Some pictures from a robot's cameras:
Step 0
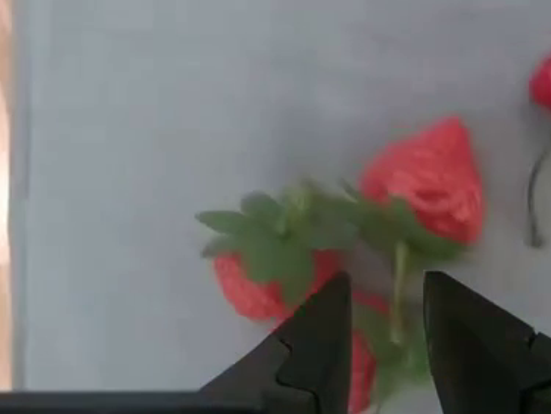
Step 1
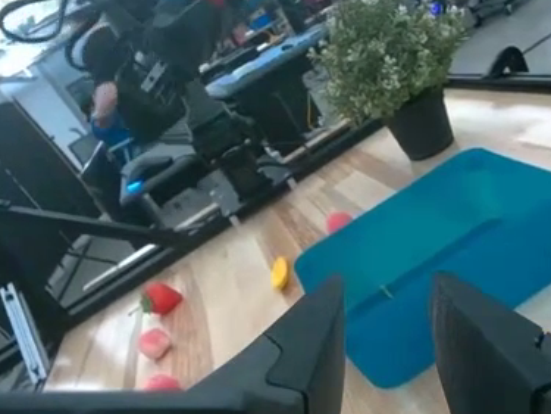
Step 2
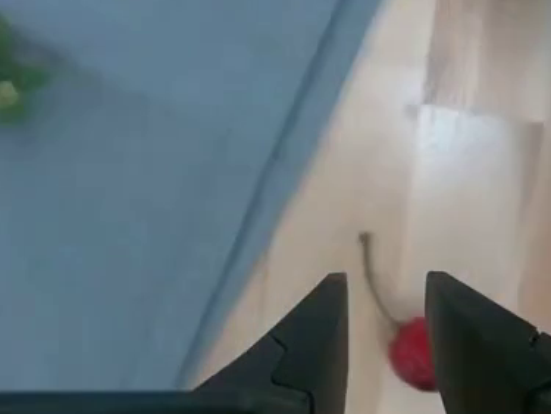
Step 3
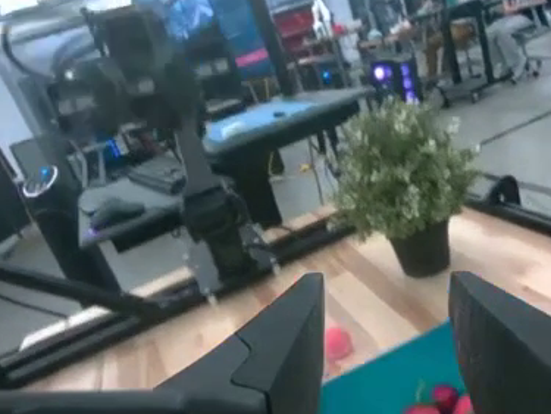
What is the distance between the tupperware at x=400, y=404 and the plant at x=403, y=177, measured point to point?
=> 23.2 cm
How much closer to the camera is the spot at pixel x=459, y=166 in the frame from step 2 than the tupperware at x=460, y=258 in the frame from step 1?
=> 12.9 cm
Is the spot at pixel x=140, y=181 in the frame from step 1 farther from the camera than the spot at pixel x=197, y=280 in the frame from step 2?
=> yes
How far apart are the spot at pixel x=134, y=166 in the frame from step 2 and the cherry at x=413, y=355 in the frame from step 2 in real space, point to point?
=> 10.8 cm
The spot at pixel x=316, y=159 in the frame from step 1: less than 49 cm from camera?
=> no
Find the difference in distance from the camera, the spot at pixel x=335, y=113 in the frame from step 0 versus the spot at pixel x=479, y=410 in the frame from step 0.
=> 6.6 cm
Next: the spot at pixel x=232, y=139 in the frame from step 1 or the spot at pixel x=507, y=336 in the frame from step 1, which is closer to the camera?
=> the spot at pixel x=507, y=336 in the frame from step 1
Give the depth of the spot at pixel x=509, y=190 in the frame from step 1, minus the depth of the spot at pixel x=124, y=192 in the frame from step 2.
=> 21.2 cm
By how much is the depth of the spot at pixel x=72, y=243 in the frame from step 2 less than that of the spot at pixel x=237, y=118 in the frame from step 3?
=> 125.8 cm
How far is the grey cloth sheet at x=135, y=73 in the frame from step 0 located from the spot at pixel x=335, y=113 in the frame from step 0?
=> 6.9 cm
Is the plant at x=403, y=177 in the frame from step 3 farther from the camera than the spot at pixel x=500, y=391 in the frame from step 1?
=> yes
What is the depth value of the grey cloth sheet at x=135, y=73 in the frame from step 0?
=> 16.1 cm
